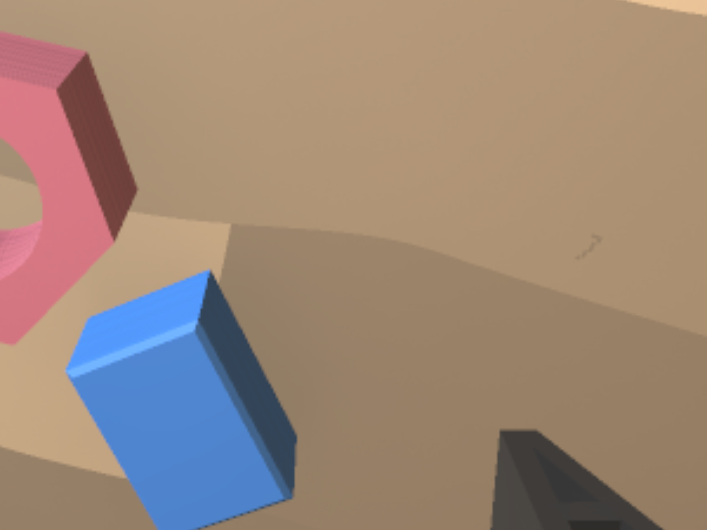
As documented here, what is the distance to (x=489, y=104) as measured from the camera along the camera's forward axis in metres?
0.164

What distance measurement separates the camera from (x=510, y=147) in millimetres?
166

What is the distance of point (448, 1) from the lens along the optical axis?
6.19 inches

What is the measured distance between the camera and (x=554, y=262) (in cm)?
17.4

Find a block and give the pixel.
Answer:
(184, 406)

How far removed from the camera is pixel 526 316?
0.583 feet

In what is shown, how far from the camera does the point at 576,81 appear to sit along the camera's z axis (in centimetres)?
16.2

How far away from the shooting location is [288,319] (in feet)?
0.582
